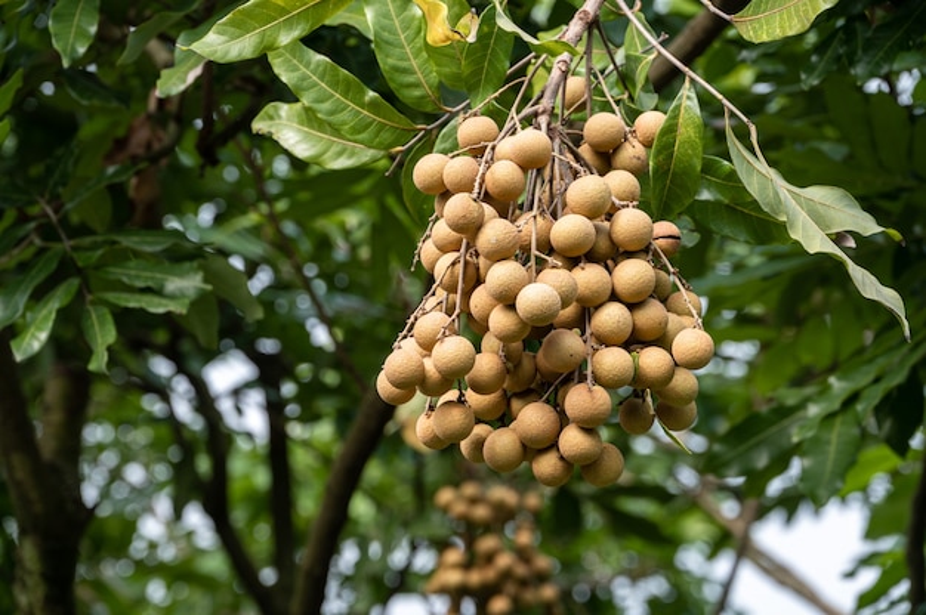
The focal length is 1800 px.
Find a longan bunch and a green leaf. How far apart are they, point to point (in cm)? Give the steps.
Longan bunch: pixel (549, 299), depth ≈ 94.7 cm
Green leaf: pixel (815, 219), depth ≈ 103.0 cm
Gap across the image ≈ 16.3 cm
Depth gap = 103.0 - 94.7 = 8.3 cm
Distance = √(gap across the image² + depth gap²) = √(16.3² + 8.3²) = 18.3 cm
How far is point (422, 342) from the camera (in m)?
1.002
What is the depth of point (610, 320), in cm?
97.7
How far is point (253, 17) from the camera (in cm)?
108.4
